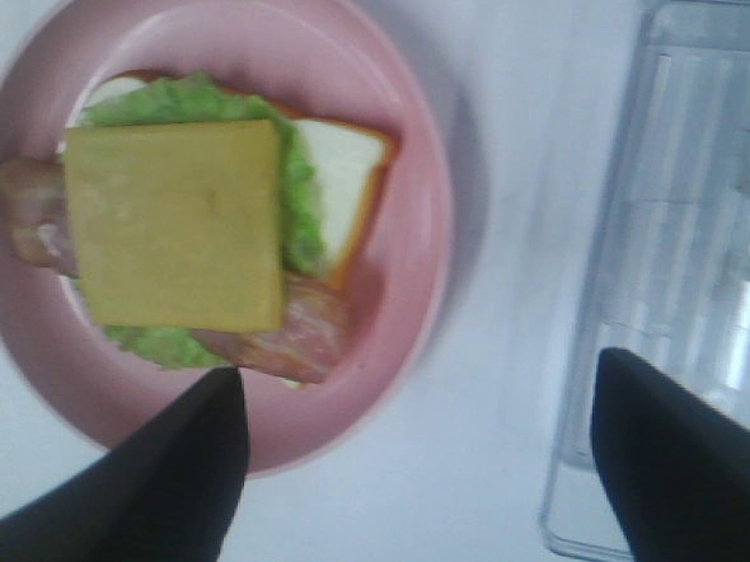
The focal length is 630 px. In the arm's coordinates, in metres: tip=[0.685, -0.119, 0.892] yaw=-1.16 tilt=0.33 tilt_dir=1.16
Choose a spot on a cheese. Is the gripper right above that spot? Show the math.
Cheese: pixel (173, 205)
Going straight down, the gripper lands at: (478, 276)
Offset right in the picture: about -0.114 m
Offset up in the picture: about 0.027 m
Picture right, in the arm's axes = (cos(yaw), sin(yaw)) = (cos(-1.16), sin(-1.16)) = (0.399, -0.917)
Picture up, in the arm's axes = (-sin(yaw), cos(yaw)) = (0.917, 0.399)
Move = offset right * picture right + offset up * picture up = -0.114 * (0.399, -0.917) + 0.027 * (0.917, 0.399) = (-0.021, 0.115) m
Target = tip + move = (0.685, -0.119) + (-0.021, 0.115) = (0.664, -0.004) m
Distance to move = sqrt((-0.021)^2 + 0.115^2) = 0.117 m
Lined up (within 0.02 m)? 0.117 >= 0.02, so no
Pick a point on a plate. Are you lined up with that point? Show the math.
Plate: pixel (258, 23)
Going straight down, the gripper lands at: (478, 276)
Offset right in the picture: about -0.088 m
Offset up in the picture: about 0.097 m
Picture right, in the arm's axes = (cos(yaw), sin(yaw)) = (cos(-1.16), sin(-1.16)) = (0.399, -0.917)
Picture up, in the arm's axes = (-sin(yaw), cos(yaw)) = (0.917, 0.399)
Move = offset right * picture right + offset up * picture up = -0.088 * (0.399, -0.917) + 0.097 * (0.917, 0.399) = (0.054, 0.119) m
Target = tip + move = (0.685, -0.119) + (0.054, 0.119) = (0.739, 0.000) m
Distance to move = sqrt(0.054^2 + 0.119^2) = 0.131 m
Lined up (within 0.02 m)? 0.131 >= 0.02, so no
